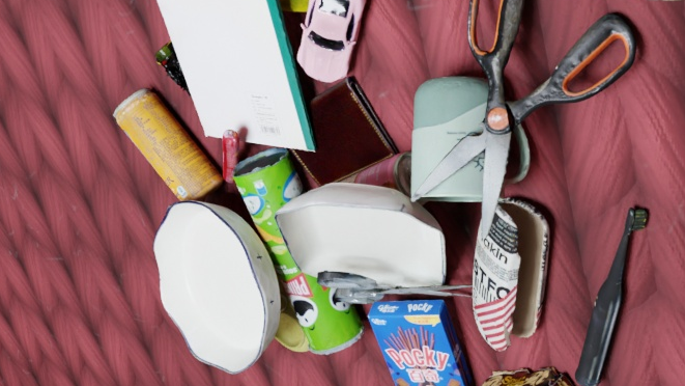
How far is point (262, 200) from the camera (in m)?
1.049
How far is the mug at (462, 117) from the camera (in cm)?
86.0
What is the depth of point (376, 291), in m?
1.011
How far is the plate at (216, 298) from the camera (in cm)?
110.1
